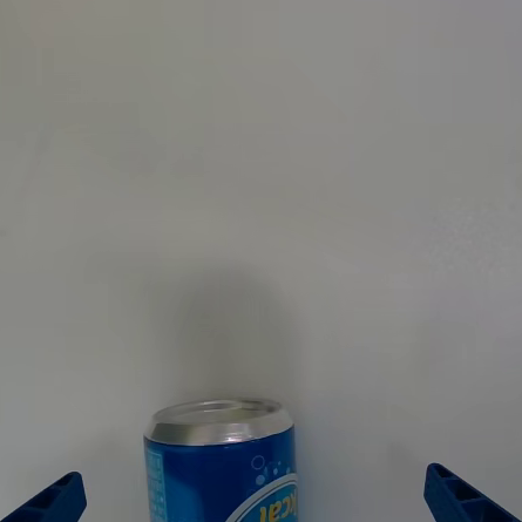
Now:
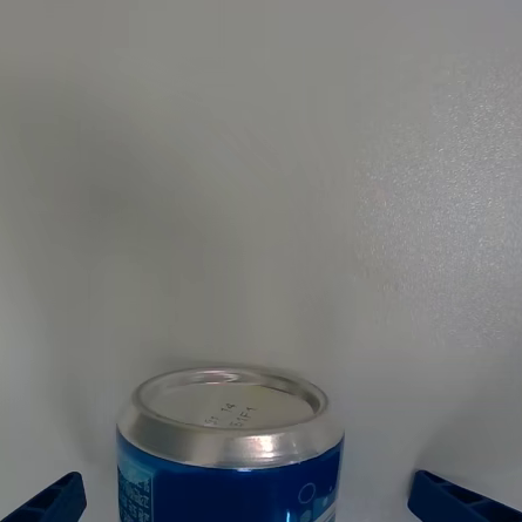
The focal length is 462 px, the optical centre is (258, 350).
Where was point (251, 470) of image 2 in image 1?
[217, 446]
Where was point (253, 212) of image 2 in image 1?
[232, 292]
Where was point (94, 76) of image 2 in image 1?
[127, 222]
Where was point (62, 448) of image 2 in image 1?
[119, 471]
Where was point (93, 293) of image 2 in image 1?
[134, 357]
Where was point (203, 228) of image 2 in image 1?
[201, 305]
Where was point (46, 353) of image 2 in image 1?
[106, 402]
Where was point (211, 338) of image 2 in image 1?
[213, 379]
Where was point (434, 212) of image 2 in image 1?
[348, 276]
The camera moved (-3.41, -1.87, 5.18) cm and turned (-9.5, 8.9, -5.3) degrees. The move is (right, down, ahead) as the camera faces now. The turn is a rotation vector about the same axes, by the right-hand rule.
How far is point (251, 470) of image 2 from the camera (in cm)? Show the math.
Same point in image 1: (217, 446)
Lens distortion: small
With the camera's turn undone = (217, 446) rotated by (9.5, -8.9, 5.3) degrees = (139, 362)
Disparity in x = 139 - 251 = -112 px
Pixels from centre = 139 - 258 = -119 px
Depth = (focal length * move right - pixels from centre * move ahead) / disparity = (462 * (-3.41) - (-119) * 5.18) / (-112) = (-1575.42 - (-616.42)) / (-112) = -959 / (-112) = 8.6 cm
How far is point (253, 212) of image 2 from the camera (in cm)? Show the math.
Same point in image 1: (232, 292)
Lens distortion: small
With the camera's turn undone = (232, 292) rotated by (9.5, -8.9, 5.3) degrees = (166, 204)
Disparity in x = 166 - 253 = -87 px
Pixels from centre = 166 - 258 = -92 px
Depth = (focal length * move right - pixels from centre * move ahead) / disparity = (462 * (-3.41) - (-92) * 5.18) / (-87) = (-1575.42 - (-476.56)) / (-87) = -1098.86 / (-87) = 12.6 cm
